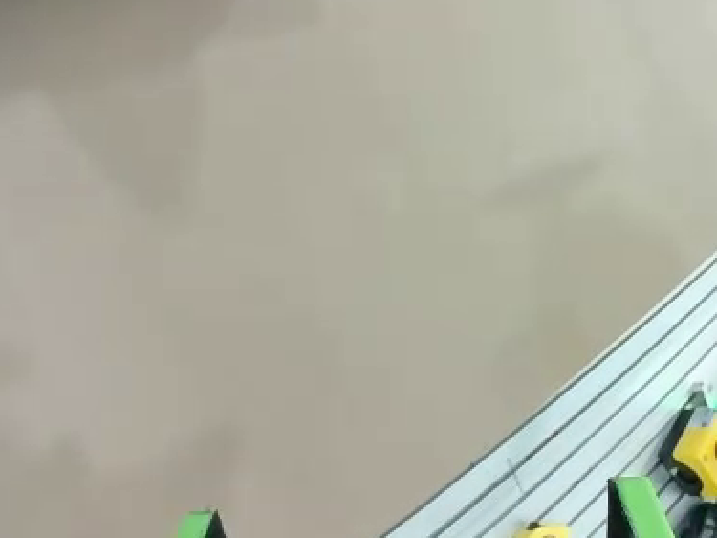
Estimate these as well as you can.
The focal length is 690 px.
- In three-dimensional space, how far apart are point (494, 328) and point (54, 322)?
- Approximately 26.9 cm
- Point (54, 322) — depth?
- Approximately 31.2 cm
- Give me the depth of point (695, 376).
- Approximately 77.1 cm
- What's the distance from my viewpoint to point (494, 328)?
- Approximately 44.5 cm
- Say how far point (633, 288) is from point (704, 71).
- Approximately 28.1 cm
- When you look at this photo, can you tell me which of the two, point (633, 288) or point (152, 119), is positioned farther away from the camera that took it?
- Point (633, 288)
